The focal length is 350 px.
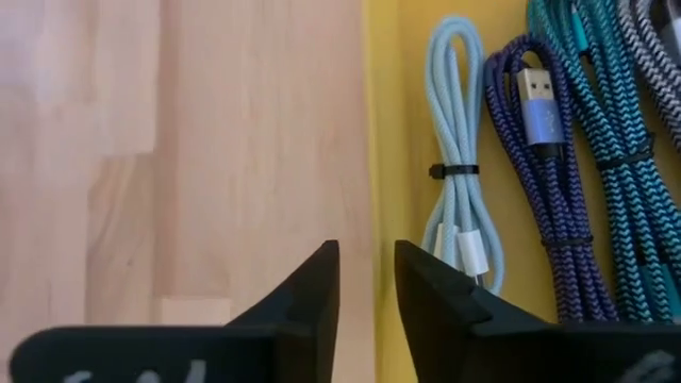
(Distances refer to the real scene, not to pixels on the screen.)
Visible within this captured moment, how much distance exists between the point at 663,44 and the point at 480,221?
8.4 centimetres

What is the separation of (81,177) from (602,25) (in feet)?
0.86

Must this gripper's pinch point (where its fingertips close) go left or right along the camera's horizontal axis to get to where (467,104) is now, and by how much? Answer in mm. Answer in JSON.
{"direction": "right", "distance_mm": 39}

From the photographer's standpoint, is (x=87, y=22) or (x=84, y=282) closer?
(x=84, y=282)

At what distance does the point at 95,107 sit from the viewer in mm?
203

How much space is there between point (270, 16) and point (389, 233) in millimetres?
128

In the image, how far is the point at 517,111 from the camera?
0.13m

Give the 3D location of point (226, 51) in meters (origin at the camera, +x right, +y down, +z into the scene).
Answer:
(-0.060, -0.076, 0.184)

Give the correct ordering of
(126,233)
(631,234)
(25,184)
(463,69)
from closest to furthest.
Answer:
(631,234)
(463,69)
(126,233)
(25,184)

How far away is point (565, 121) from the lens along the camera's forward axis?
4.72 inches

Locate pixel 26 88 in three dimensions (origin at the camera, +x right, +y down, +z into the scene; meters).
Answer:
(-0.200, -0.068, 0.219)

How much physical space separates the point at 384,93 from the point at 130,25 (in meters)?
0.16

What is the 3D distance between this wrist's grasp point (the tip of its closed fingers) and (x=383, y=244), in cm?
3.5

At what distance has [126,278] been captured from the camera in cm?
18.4

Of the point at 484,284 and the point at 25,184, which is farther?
the point at 25,184

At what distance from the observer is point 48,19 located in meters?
0.22

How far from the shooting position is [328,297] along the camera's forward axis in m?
0.07

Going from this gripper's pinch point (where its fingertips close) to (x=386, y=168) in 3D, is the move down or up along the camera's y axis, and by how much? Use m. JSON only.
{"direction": "up", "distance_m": 0.029}

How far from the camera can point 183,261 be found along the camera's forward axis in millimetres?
177

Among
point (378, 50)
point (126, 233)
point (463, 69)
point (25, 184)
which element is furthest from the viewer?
point (25, 184)

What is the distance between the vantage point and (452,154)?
124mm

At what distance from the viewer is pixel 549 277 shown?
126mm

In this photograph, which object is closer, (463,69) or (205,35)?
(463,69)

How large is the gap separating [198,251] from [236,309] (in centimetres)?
3.5

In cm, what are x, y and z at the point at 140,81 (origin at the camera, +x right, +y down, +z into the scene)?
(-11.3, -6.5, 19.6)

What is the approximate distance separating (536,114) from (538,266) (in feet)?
0.18

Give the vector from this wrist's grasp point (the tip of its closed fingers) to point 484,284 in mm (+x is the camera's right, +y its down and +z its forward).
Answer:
(42, 14, 12)
